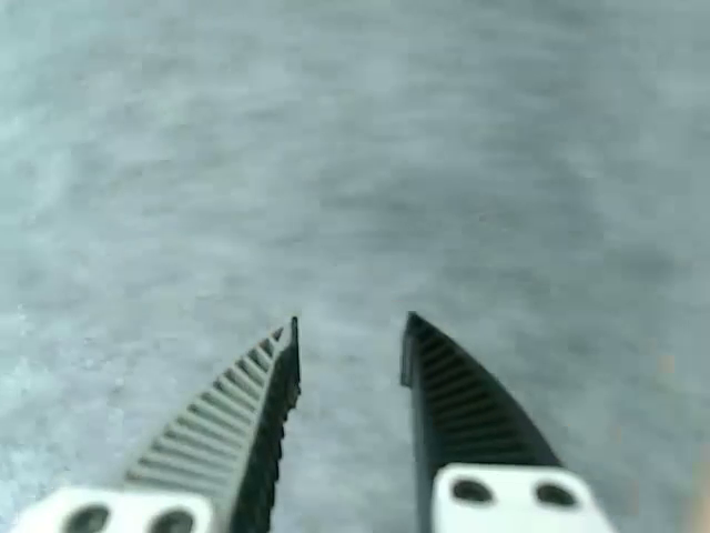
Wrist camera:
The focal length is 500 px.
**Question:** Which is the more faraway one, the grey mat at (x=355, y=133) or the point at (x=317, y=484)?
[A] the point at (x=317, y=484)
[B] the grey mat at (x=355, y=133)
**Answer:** [A] the point at (x=317, y=484)

